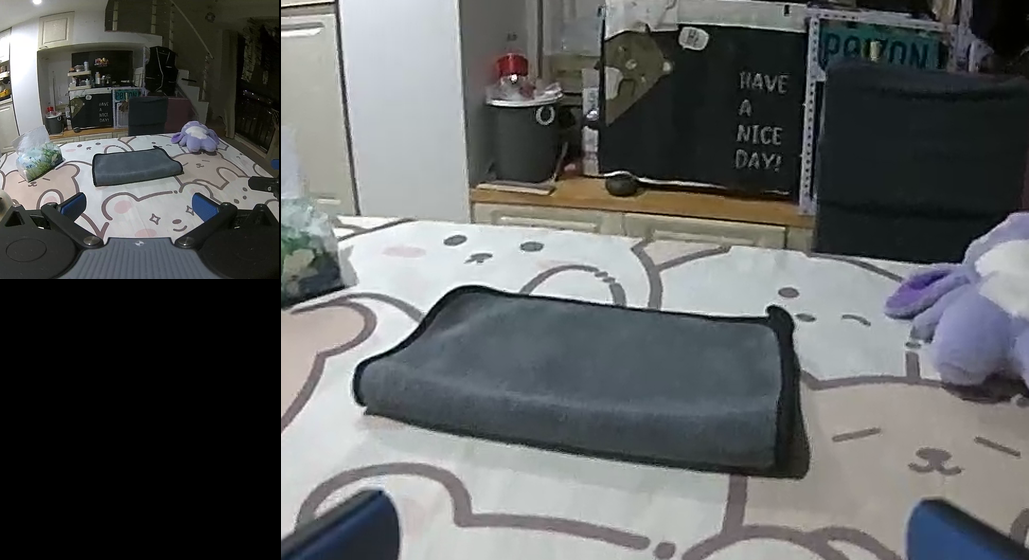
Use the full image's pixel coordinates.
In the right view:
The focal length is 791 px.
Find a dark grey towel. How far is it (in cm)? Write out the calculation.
Location: (585, 374)
Edge pixels: (358, 365), (800, 393)
Size in pixels = sqrt((800 - 358)**2 + (393 - 365)**2) = 443 px
Actual size ~ 31.3 cm
Distance = focal length * actual size / size in pixels = 791 * 31.3 / 443 = 55.9 cm
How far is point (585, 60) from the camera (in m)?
2.633
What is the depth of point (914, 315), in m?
0.673
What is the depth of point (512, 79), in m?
2.423
